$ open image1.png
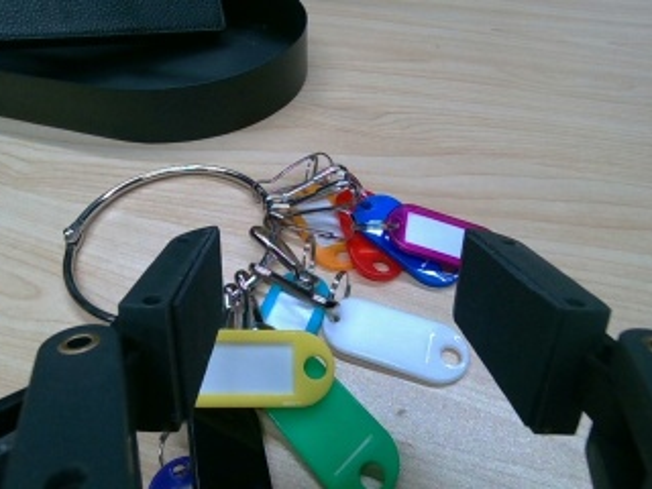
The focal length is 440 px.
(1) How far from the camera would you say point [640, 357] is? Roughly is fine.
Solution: 6 centimetres from the camera.
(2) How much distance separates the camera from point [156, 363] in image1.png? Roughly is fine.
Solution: Maybe 7 centimetres.
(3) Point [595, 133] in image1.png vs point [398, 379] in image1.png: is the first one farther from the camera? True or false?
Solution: true
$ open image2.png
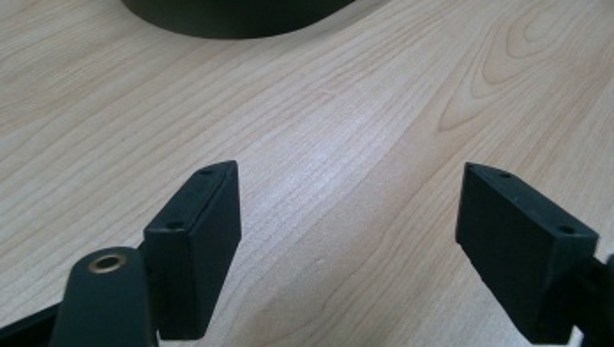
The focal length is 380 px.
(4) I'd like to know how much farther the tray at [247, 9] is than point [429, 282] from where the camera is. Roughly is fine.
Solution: Depth difference is 6 centimetres.
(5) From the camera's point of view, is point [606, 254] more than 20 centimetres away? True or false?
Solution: false
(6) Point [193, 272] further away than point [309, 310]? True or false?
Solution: false
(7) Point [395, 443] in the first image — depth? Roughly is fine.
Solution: Somewhere near 13 centimetres.
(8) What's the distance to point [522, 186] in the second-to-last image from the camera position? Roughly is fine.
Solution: Maybe 21 centimetres.
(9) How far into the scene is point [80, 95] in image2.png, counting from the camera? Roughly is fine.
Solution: Close to 17 centimetres.
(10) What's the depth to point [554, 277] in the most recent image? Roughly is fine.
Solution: 7 centimetres, roughly.
